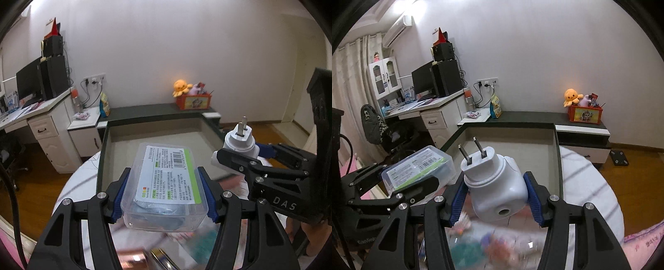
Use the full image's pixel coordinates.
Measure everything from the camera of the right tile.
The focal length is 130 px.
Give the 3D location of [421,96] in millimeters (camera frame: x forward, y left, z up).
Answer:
(1573, 1097, 679)

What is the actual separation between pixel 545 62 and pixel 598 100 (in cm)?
65.1

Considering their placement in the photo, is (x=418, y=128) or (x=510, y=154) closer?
(x=510, y=154)

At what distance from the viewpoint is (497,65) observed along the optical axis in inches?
43.26

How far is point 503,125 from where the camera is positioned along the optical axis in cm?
35.6

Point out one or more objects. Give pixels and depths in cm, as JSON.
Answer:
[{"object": "tray", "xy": [514, 137], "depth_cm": 35.6}, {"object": "round white table", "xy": [591, 187], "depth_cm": 18.8}, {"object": "orange toy bin", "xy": [585, 114], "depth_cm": 88.2}, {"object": "white plug adapter", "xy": [496, 185], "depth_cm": 7.8}]

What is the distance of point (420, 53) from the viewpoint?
1.224m

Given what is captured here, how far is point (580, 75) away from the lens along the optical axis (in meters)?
0.866

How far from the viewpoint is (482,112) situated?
1317mm

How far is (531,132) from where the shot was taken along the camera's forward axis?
334mm

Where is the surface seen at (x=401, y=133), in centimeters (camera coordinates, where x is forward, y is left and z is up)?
(143.4, 130.5, 12.6)

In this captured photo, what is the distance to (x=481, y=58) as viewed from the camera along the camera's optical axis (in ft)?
3.608

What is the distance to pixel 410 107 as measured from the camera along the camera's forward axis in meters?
1.211

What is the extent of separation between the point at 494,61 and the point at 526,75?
1.131ft

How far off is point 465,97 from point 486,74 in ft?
1.072

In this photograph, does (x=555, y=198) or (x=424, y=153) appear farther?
(x=424, y=153)

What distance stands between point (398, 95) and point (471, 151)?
7.742 feet
